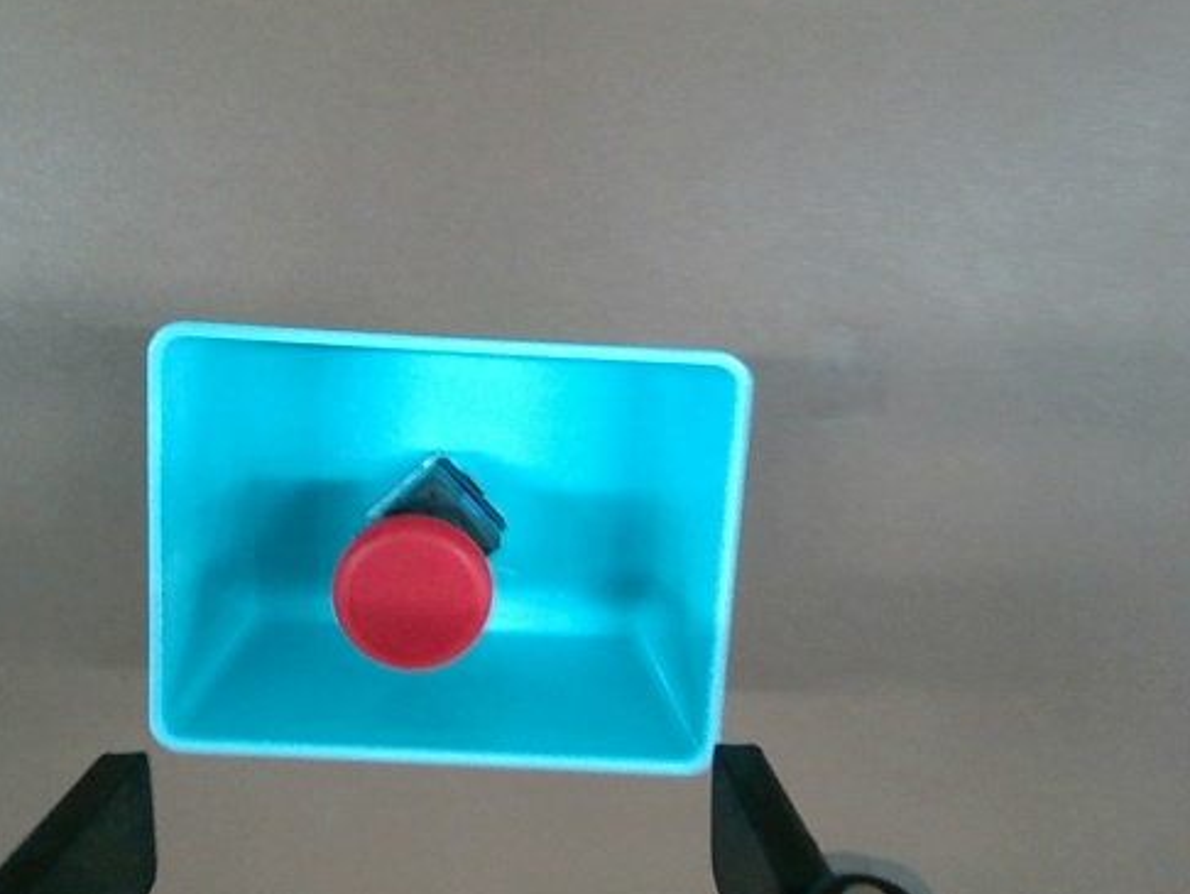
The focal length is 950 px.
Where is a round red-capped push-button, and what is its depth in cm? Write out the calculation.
Pixel: (417, 584)
Endpoints: (334, 591), (490, 591)
Size in pixels = 490 - 334 = 156 px
Actual size ≈ 3.8 cm
Depth = focal length · actual size / size in pixels = 950 · 3.8 / 156 = 23.1 cm
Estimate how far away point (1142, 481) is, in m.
0.307
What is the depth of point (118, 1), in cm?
28.1
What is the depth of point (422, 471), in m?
0.289
